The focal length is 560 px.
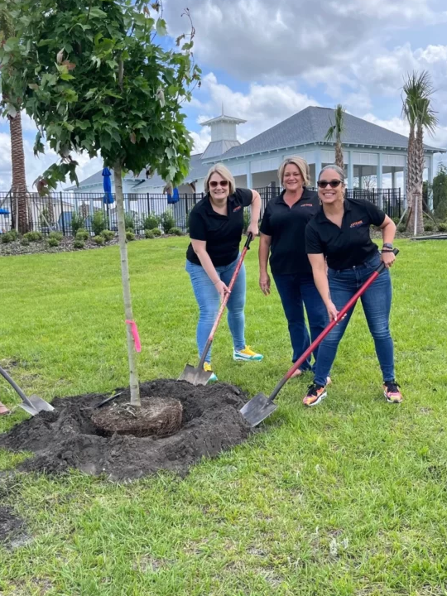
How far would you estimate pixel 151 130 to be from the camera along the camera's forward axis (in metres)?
3.70

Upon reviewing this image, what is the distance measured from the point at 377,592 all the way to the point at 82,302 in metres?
7.87

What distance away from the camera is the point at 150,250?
1690 centimetres

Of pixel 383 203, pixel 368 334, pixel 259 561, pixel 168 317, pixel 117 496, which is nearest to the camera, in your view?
pixel 259 561

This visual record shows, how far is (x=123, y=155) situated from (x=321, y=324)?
7.39 feet

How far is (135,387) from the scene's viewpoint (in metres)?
4.21

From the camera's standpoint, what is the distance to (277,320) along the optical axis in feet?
24.5

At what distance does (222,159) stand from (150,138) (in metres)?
26.2

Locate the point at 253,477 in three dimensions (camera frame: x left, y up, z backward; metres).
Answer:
(-0.18, -1.08, -3.38)

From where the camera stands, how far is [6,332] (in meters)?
7.51

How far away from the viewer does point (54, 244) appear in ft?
59.9

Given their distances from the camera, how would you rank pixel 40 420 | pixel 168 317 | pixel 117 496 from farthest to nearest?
pixel 168 317, pixel 40 420, pixel 117 496

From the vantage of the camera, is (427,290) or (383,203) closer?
(427,290)

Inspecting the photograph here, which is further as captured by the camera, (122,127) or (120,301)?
(120,301)

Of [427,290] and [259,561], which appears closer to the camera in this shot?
[259,561]

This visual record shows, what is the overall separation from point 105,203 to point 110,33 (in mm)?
15872

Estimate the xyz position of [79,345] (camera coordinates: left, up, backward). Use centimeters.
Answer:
(175, -58, -671)

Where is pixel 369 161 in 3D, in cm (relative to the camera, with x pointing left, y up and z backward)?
(-685, 640, -2734)

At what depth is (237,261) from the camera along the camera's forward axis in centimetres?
519

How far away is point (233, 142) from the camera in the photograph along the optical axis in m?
32.9

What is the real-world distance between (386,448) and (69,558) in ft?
6.87

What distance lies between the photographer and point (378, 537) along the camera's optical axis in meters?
2.76

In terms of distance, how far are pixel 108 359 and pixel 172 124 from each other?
3057mm
